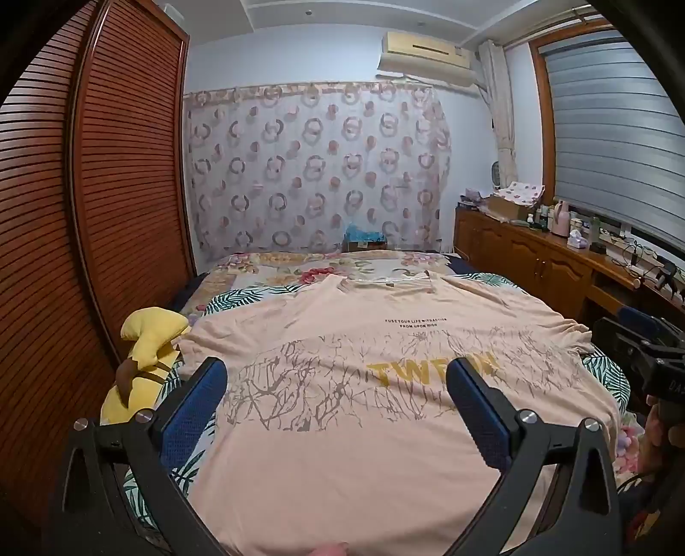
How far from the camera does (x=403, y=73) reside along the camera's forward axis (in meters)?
1.580

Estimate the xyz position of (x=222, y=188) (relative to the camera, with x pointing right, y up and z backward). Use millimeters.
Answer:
(-915, 807, -1881)

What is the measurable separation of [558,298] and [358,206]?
1613 millimetres

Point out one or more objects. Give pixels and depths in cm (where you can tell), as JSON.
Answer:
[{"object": "yellow plush toy", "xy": [146, 355], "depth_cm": 37.8}, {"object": "pale peach T-shirt", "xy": [351, 308], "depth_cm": 42.3}, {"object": "floral bedspread", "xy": [300, 265], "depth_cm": 139.7}, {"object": "slatted wooden wardrobe", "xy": [107, 180]}]

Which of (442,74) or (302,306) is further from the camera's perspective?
(442,74)

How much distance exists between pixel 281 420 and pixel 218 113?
2.245 meters

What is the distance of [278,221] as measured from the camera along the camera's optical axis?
6.741 ft

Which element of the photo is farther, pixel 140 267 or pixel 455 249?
pixel 455 249

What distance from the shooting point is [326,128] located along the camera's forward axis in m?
1.792

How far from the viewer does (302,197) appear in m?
2.005

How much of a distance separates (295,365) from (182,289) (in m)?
0.966

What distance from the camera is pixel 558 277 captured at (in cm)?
108.3

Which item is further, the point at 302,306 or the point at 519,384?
the point at 302,306

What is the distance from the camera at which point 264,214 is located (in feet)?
6.612

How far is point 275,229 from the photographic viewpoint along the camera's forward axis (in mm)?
2080

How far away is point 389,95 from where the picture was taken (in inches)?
66.52

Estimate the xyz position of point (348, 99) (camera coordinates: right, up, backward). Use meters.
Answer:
(0.094, 1.500, -1.696)

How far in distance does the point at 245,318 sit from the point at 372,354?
0.204m
